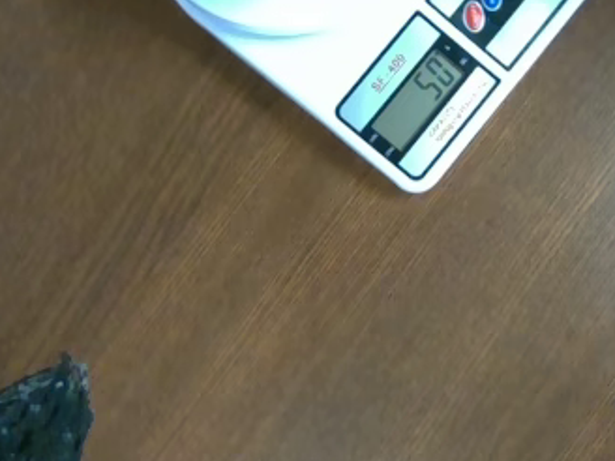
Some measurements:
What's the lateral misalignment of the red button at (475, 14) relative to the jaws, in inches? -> Right by 1.9 inches.
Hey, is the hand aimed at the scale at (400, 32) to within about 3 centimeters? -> Yes.
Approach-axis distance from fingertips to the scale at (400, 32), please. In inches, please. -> 9.5 inches.
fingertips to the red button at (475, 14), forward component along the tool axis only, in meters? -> 0.247 meters.
